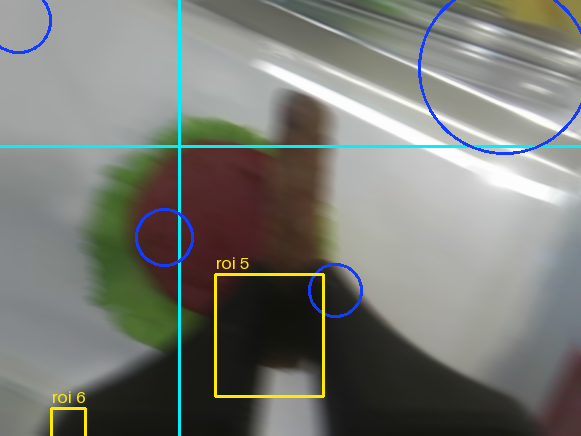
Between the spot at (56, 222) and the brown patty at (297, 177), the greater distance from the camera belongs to the spot at (56, 222).
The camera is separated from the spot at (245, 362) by 2.8 inches.
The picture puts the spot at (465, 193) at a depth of 9.4 inches.
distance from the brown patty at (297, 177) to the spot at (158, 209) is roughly 4.7 inches
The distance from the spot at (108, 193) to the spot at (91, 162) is 1.2 inches.
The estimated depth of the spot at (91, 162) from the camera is 9.4 inches.
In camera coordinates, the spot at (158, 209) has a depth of 8.3 inches.
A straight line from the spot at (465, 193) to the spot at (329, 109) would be 3.4 inches long.
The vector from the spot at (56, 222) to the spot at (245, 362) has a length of 8.2 inches.
